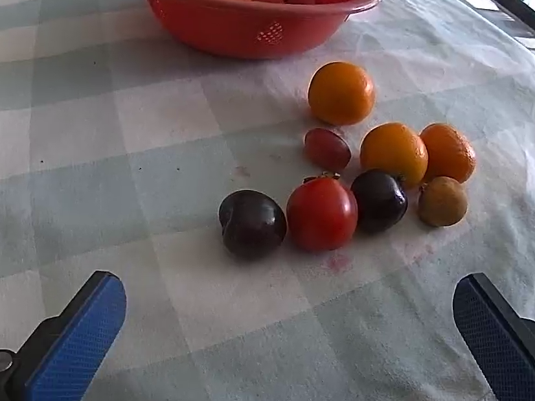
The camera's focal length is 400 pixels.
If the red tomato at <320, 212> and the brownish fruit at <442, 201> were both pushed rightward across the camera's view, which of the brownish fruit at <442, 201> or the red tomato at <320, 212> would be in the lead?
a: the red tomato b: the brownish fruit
b: the brownish fruit
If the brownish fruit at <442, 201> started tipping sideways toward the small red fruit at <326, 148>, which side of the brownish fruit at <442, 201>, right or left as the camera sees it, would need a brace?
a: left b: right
a: left
